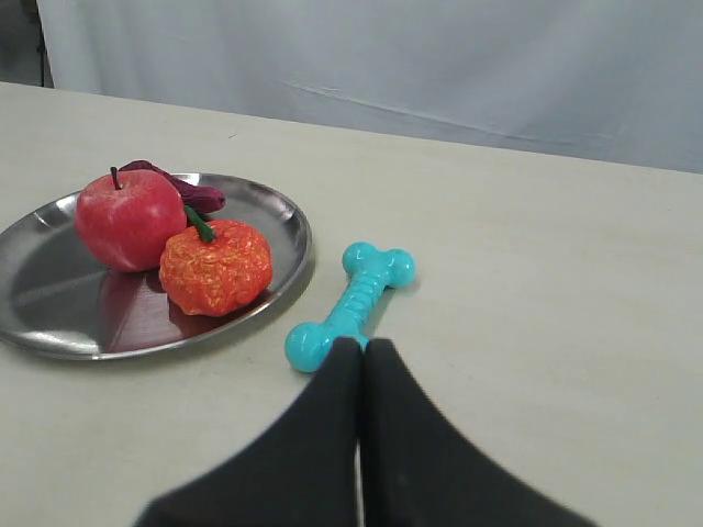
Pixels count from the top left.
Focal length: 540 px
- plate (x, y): <287, 226>
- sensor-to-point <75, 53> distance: 0.924 m
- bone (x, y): <356, 298>
